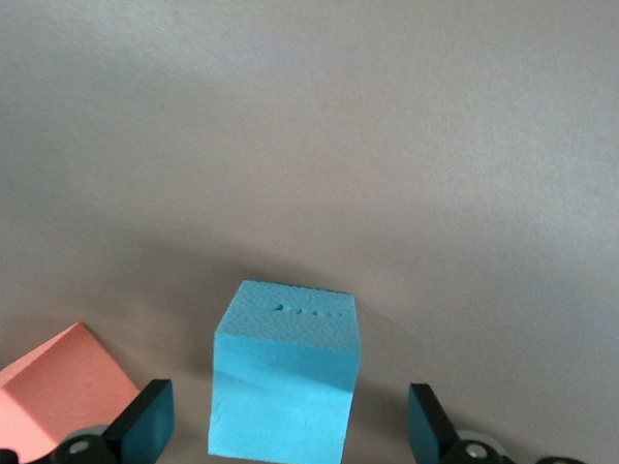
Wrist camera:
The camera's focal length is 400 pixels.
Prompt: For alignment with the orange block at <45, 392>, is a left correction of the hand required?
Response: yes

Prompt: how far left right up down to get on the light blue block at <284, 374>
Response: left 0.1 inches, up 0.5 inches

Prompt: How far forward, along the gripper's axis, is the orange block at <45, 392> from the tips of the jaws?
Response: approximately 0.7 inches

